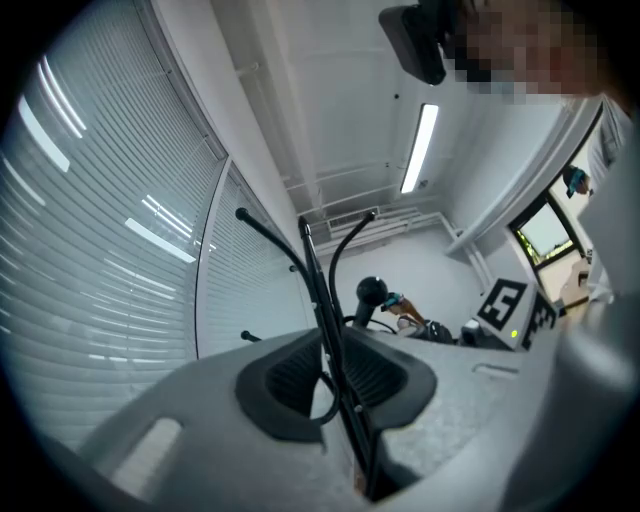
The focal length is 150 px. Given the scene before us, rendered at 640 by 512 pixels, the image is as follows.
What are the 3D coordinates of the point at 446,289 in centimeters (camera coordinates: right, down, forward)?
(241.6, 68.7, 244.8)

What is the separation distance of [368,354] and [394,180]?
324.1 centimetres

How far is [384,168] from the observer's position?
2373mm

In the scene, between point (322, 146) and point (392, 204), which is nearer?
point (322, 146)

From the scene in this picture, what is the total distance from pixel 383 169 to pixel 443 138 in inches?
46.28

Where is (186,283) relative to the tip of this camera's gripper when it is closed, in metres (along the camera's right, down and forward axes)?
(-0.495, 0.049, 0.313)

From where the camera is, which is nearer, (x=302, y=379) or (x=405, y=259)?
(x=302, y=379)

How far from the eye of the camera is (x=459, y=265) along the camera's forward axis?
2531 mm

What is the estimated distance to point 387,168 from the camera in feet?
7.794

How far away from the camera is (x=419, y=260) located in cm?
276.8

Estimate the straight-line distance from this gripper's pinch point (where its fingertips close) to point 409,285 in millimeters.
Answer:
3071

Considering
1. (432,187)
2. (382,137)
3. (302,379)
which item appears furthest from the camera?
(432,187)

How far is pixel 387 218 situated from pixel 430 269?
1.372m

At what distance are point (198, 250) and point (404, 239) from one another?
3362mm

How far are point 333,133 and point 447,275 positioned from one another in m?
3.266

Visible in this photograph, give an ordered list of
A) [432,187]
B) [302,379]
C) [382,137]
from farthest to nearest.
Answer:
[432,187] > [382,137] > [302,379]

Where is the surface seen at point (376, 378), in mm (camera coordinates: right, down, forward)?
(29, 67, 65)

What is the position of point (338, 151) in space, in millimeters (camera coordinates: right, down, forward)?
(227, -1572, 2027)

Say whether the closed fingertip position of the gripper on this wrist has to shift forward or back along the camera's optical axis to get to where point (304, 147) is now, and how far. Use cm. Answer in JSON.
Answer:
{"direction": "forward", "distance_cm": 176.0}

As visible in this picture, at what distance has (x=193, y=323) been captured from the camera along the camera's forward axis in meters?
0.399

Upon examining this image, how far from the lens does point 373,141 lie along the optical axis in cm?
194.4

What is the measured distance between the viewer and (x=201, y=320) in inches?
17.24

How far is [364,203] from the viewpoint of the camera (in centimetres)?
300.2

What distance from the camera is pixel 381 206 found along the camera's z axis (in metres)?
3.050

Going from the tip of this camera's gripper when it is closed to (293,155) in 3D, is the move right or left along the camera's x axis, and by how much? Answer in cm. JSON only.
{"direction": "left", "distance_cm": 45.7}

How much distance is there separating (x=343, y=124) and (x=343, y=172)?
0.780m

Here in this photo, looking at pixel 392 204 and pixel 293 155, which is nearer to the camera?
pixel 293 155
